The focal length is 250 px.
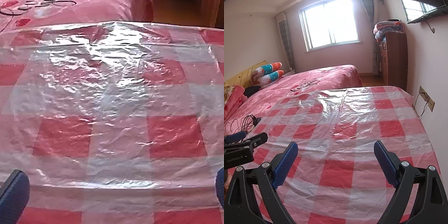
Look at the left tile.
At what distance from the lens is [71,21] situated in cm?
64.0

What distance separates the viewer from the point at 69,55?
1.158 ft

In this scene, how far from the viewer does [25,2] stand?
827 millimetres

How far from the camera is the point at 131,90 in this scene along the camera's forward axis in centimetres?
29.0

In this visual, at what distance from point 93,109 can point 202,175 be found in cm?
13.5

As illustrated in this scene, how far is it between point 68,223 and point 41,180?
4.9cm

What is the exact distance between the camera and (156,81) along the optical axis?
0.301 metres

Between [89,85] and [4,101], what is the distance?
0.360 ft

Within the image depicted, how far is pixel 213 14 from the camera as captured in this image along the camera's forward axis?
1456 millimetres

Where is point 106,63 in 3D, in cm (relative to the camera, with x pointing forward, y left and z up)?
(33.3, 0.8, 6.7)

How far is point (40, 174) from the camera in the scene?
0.209 metres

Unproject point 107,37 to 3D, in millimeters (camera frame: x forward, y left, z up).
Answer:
(390, 8, 122)

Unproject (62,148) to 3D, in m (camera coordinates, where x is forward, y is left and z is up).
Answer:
(0.230, 0.048, -0.035)

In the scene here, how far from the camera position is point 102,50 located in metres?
0.361

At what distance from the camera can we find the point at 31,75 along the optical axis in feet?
1.053

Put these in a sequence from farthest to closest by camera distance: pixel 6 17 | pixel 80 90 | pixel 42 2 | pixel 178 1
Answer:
pixel 178 1
pixel 42 2
pixel 6 17
pixel 80 90

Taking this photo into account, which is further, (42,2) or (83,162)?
(42,2)

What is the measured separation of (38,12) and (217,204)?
750mm

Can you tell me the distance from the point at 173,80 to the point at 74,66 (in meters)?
0.135

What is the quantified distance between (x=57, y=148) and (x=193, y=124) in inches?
5.55

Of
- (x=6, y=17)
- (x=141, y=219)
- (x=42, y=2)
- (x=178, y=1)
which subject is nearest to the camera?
(x=141, y=219)

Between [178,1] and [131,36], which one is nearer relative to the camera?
[131,36]

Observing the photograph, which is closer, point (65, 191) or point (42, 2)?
point (65, 191)
